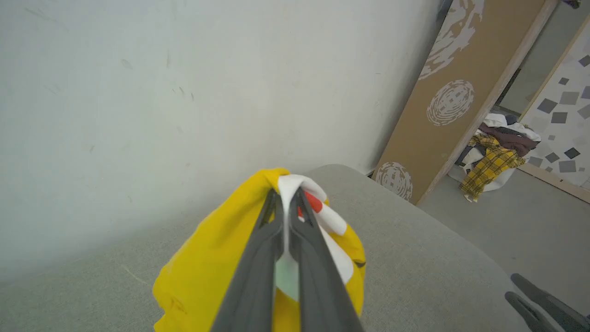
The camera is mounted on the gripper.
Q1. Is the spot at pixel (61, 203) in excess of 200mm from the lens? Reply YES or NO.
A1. YES

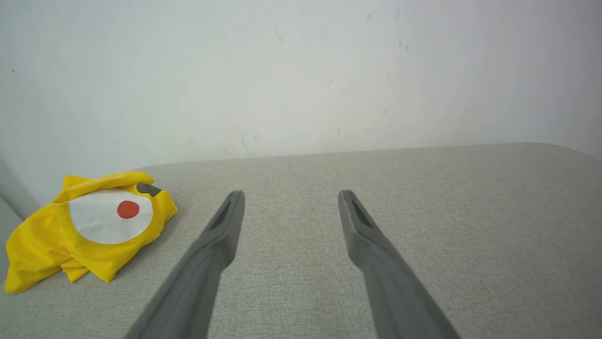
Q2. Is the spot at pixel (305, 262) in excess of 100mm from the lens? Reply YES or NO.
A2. YES

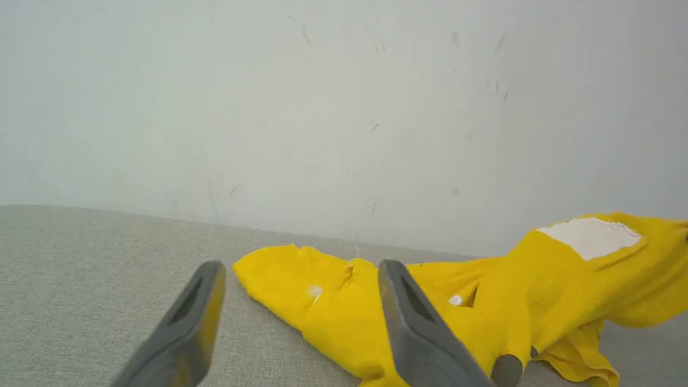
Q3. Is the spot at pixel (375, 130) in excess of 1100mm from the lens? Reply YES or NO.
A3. NO

